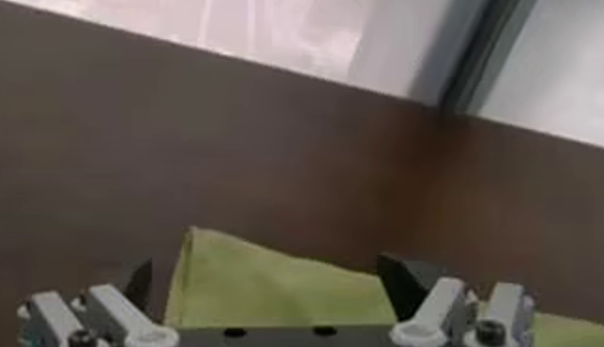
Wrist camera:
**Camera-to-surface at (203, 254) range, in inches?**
~13.7 inches

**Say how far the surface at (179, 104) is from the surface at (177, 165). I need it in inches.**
~2.9 inches

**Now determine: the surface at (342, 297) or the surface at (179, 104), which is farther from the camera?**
The surface at (179, 104)

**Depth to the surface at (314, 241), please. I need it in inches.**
~15.4 inches

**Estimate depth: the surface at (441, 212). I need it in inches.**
~17.8 inches

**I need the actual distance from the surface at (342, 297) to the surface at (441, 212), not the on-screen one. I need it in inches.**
~5.2 inches

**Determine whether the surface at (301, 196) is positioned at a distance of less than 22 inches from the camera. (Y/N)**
Y

